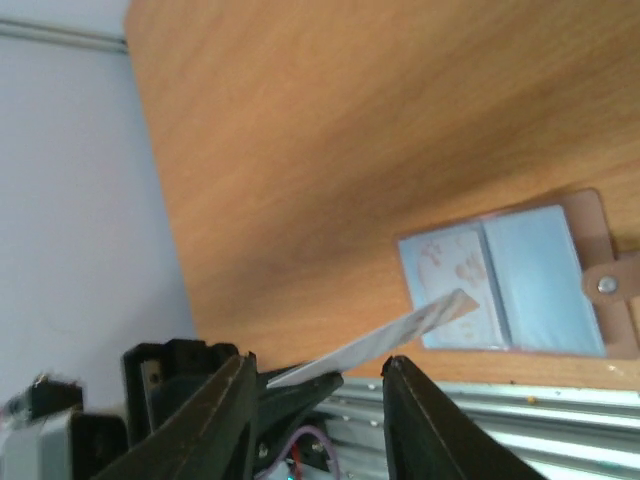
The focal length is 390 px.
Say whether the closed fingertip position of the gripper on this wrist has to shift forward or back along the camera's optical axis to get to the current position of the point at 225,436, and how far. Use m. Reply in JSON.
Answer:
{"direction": "back", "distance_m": 0.025}

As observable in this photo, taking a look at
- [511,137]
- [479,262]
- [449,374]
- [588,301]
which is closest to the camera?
[588,301]

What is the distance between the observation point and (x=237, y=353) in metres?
0.248

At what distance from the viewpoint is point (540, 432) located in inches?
11.17

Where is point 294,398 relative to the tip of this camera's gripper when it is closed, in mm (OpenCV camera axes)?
(-11, 38, 80)

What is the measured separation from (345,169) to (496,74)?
0.158 meters

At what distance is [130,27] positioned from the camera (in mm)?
747

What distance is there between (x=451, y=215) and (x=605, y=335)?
0.126 metres

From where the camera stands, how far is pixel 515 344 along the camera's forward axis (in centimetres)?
27.7

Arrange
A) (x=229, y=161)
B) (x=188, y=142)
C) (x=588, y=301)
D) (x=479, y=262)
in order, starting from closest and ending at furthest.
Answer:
(x=588, y=301) < (x=479, y=262) < (x=229, y=161) < (x=188, y=142)

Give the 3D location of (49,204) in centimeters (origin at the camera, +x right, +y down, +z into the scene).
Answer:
(-47.9, -5.9, 69.7)

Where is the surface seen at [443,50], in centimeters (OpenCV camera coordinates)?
(9.5, -14.0, 29.2)

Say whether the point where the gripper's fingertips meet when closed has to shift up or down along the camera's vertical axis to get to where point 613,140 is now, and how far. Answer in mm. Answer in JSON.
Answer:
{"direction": "up", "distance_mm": 90}

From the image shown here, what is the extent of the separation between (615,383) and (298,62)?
382 millimetres

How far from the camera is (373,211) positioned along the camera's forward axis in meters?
0.367

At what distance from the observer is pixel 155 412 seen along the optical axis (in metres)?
0.182

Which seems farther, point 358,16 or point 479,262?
point 358,16

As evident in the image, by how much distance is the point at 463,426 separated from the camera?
6.1 centimetres

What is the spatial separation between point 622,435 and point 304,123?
0.366 m

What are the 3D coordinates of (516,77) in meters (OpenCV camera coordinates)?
(0.132, -0.106, 0.258)

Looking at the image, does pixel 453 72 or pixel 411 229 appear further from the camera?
pixel 411 229

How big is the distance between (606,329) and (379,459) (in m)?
0.268

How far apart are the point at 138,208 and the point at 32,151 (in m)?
0.201

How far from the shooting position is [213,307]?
0.654m

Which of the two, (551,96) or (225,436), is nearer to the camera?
(225,436)

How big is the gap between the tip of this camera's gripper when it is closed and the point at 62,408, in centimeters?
11.2

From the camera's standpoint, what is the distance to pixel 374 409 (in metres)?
0.410
